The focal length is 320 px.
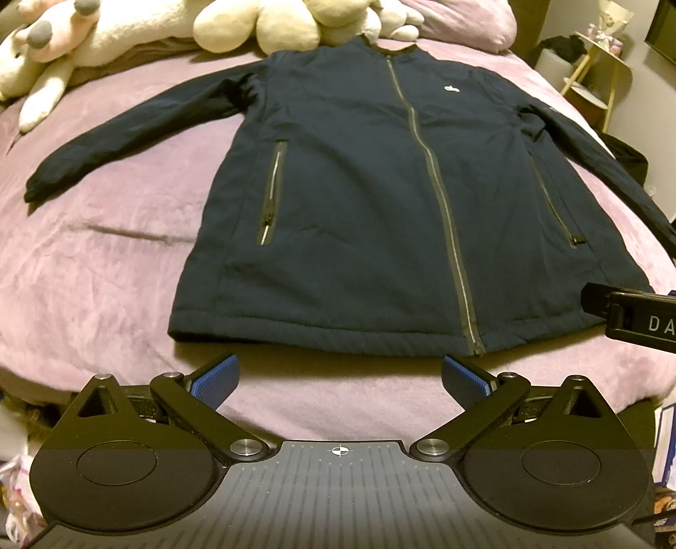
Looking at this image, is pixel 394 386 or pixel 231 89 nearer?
pixel 394 386

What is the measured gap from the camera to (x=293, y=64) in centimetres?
47.2

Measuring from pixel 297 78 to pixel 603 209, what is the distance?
531mm

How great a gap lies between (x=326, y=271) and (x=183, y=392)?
0.187 m

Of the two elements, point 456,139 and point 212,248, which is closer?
point 212,248

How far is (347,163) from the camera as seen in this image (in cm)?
32.7

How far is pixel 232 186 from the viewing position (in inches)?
12.09

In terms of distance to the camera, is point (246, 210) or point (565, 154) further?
point (565, 154)

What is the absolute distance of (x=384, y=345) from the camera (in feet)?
0.787

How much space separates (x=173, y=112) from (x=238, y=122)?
0.108 meters

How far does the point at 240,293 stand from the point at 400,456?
204mm

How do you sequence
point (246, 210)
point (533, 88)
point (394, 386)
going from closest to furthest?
point (394, 386)
point (246, 210)
point (533, 88)

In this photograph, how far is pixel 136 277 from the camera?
0.280 meters

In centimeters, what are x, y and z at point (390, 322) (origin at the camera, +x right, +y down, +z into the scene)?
(4.2, 3.4, 24.6)

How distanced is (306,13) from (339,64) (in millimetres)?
216

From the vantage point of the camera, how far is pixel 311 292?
250mm

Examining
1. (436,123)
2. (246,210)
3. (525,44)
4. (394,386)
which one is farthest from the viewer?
(525,44)

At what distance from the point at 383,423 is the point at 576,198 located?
39.5cm

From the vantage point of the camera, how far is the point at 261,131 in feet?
1.181

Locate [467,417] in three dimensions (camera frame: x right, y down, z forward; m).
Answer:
(0.034, 0.036, 0.072)

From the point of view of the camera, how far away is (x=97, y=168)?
0.350 m

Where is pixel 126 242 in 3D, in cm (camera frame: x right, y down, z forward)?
(-23.9, -4.2, 29.8)

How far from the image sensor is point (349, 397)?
24.3 cm
